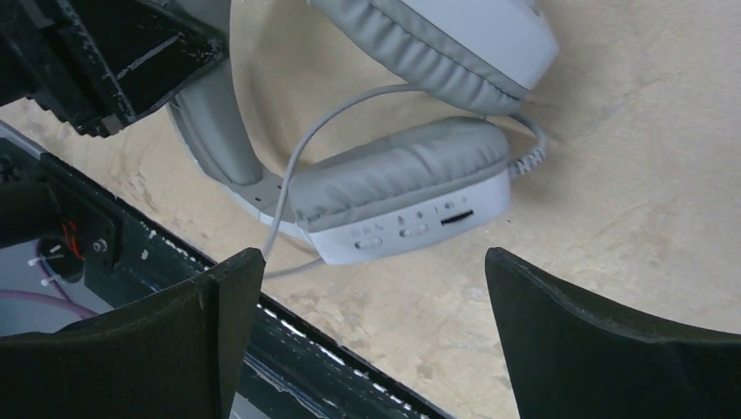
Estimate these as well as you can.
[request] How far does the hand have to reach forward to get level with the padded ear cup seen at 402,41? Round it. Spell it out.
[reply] Six centimetres.
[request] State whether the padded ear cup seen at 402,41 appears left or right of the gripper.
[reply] Right.
